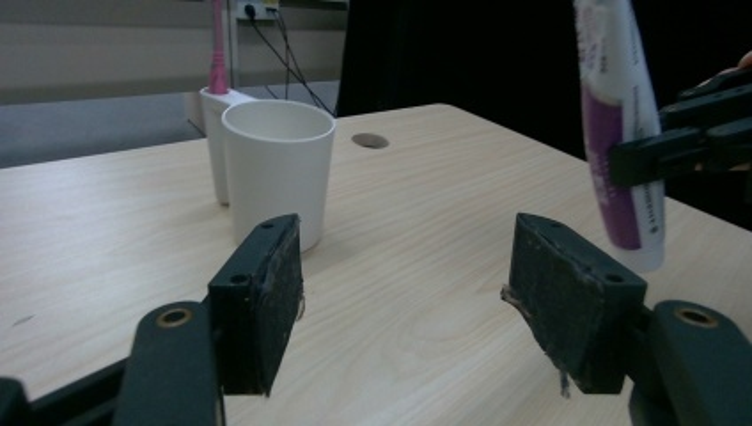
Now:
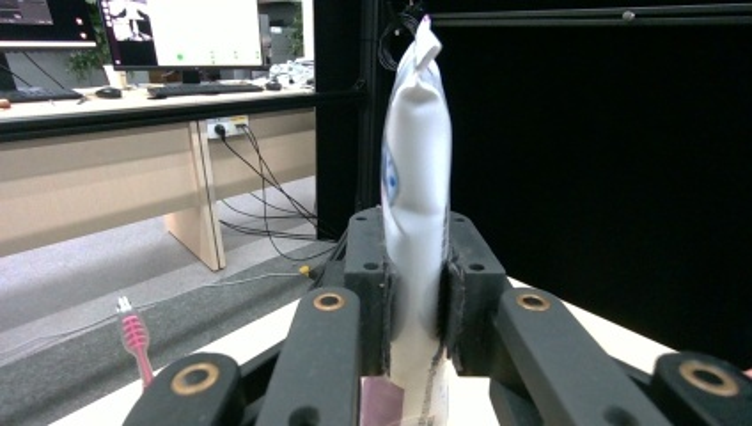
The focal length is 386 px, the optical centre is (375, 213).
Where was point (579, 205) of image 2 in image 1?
hidden
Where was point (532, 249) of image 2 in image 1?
hidden
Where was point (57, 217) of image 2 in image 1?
[86, 73]
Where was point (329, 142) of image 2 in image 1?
[358, 37]
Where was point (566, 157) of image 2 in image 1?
hidden
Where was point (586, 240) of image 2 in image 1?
hidden
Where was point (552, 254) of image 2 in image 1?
hidden
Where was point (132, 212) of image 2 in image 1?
[157, 82]
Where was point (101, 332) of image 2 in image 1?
hidden
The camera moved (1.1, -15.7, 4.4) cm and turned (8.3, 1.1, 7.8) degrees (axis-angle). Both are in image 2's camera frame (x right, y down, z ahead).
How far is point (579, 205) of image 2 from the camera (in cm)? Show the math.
Same point in image 1: hidden, so can't triangulate
Depth: about 104.9 cm
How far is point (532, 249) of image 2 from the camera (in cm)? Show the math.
Same point in image 1: hidden, so can't triangulate
Depth: about 117.7 cm
